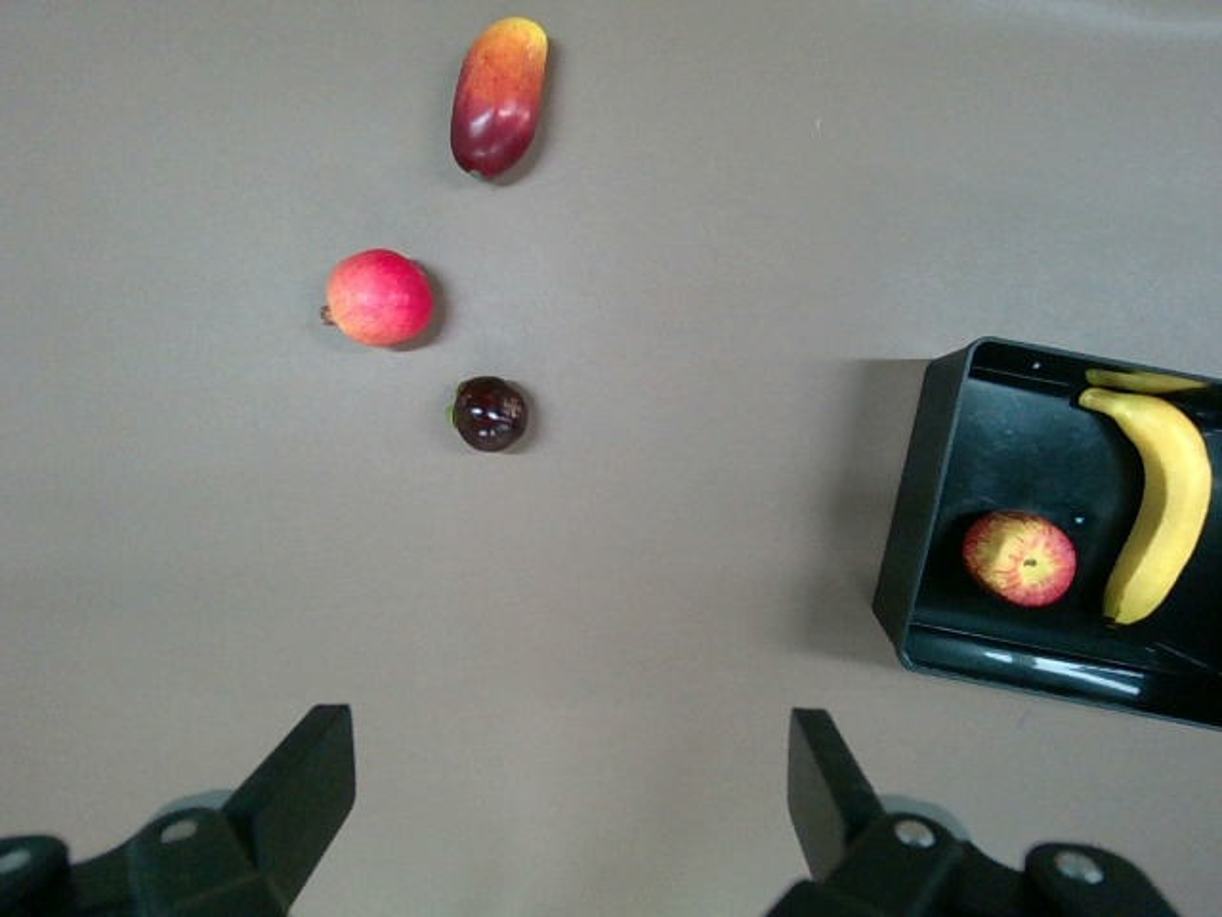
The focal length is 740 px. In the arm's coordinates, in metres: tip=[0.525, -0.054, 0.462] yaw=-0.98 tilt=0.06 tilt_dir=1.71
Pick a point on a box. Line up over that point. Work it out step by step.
Box: at (930, 512)
Going straight down, the gripper lands at: (636, 505)
Gap right in the image ≈ 0.215 m
Gap up in the image ≈ 0.001 m
Image right, in the arm's axes = (cos(yaw), sin(yaw)) = (cos(-0.98), sin(-0.98)) = (0.557, -0.830)
Image up, in the arm's axes = (-sin(yaw), cos(yaw)) = (0.830, 0.557)
Move = gap right · image right + gap up · image up = 0.215 · (0.557, -0.830) + 0.001 · (0.830, 0.557) = (0.121, -0.178) m
Goal = tip + move = (0.525, -0.054) + (0.121, -0.178) = (0.646, -0.232) m
Length of the move = √(0.121² + (-0.178)²) = 0.215 m
Lined up already (within 0.02 m)? 0.215 ≥ 0.02, so no
